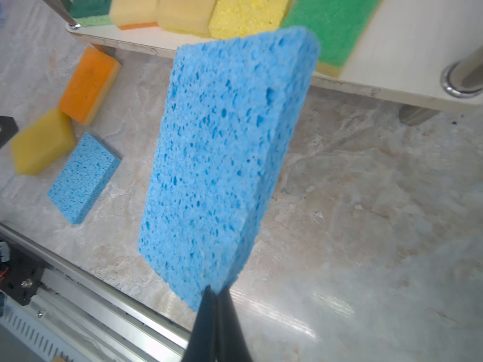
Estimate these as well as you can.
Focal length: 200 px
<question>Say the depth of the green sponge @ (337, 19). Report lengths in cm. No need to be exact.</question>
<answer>The camera sees the green sponge @ (337, 19) at a depth of 18 cm.</answer>
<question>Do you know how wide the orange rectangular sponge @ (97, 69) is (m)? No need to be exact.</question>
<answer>To fit around the orange rectangular sponge @ (97, 69), the fingers should spread 0.07 m.</answer>
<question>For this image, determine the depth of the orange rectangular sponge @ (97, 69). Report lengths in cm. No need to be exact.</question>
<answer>Relative to the camera, the orange rectangular sponge @ (97, 69) sits at a depth of 34 cm.</answer>
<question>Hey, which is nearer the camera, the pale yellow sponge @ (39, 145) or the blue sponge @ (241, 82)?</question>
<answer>Of the blue sponge @ (241, 82) and the pale yellow sponge @ (39, 145), the one nearer the lens is the blue sponge.</answer>
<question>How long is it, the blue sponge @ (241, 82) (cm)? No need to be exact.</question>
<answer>The longest visible dimension of the blue sponge @ (241, 82) is 12 cm.</answer>
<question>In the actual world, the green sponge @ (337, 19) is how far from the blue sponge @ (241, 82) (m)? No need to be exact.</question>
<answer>The 3D distance between the green sponge @ (337, 19) and the blue sponge @ (241, 82) comes to 0.17 m.</answer>
